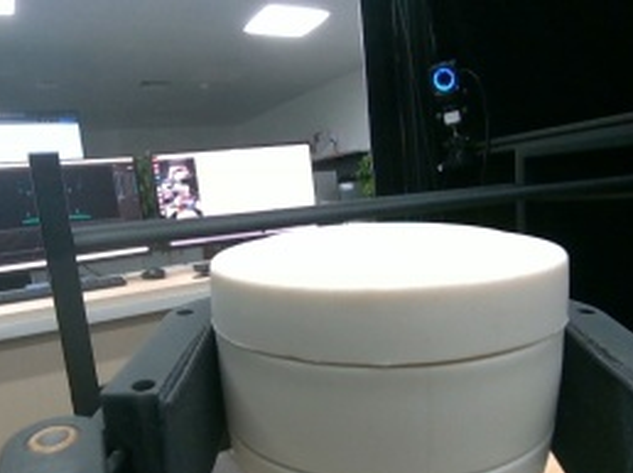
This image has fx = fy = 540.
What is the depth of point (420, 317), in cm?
6.4
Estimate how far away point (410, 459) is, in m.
0.07
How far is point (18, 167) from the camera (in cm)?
156.9
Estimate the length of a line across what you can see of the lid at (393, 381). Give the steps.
Actual span: about 5.0 cm
Endpoints: (222, 381), (558, 381)
Span in the image = 558 - 222 = 336 px
